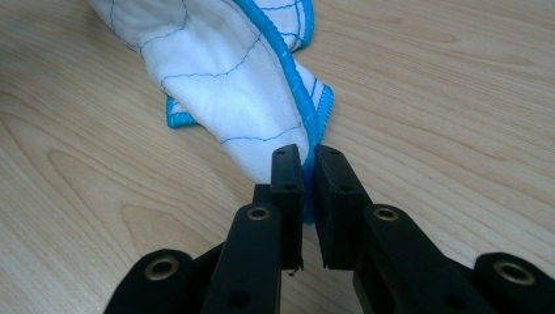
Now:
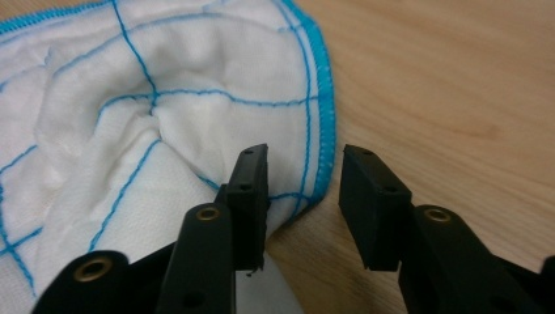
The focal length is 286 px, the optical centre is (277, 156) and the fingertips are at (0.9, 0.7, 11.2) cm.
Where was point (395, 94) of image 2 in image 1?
[346, 7]
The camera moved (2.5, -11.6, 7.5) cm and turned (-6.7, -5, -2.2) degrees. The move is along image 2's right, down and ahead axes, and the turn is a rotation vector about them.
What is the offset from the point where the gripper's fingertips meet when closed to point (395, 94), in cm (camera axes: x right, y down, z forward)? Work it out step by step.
Same point in image 1: (346, 7)
Lens distortion: small
Without the rotation = (346, 7) rotated by (6.7, 5, 2.2) degrees = (386, -40)
Shift in y = -40 − 94 = -134 px
Pixels from centre = -40 − 156 = -196 px
Depth = (focal length × move down − pixels from centre × move ahead) ÷ shift = (286 × (-11.6) − (-196) × 7.5) ÷ (-134) = (-3317.6 − (-1470)) ÷ (-134) = -1847.6 ÷ (-134) = 13.8 cm
Right of the camera = (x − centre x) × depth ÷ focal length = (395 − 277) × 13.8 ÷ 286 = 5.7 cm
Down from the camera = (y − centre y) × depth ÷ focal length = (94 − 156) × 13.8 ÷ 286 = -3.0 cm
From the fingertips = (right, down, depth) − fingertips = (5.7, -3.0, 13.8) − (0.9, 0.7, 11.2) = (4.8, -3.7, 2.6) cm
If I closed now, would that point be between the fingertips? no
